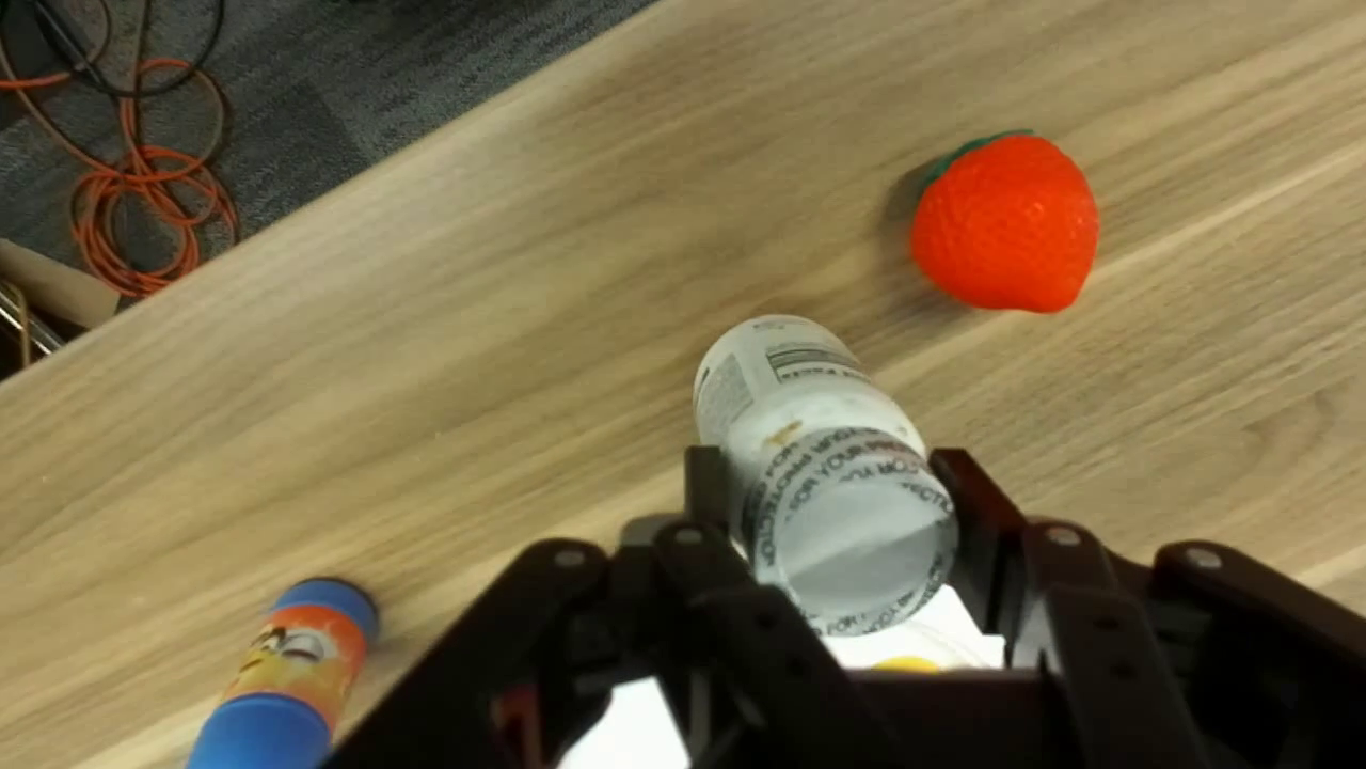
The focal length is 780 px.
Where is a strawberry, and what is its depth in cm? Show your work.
Location: (1009, 224)
Edges: (960, 147), (1041, 313)
Size in pixels = sqrt((1041 - 960)^2 + (313 - 147)^2) = 185 px
Actual size ≈ 4.7 cm
Depth = focal length * actual size / size in pixels = 780 * 4.7 / 185 = 19.8 cm
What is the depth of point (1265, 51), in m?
0.216
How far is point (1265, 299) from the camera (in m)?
0.248
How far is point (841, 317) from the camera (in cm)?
23.6
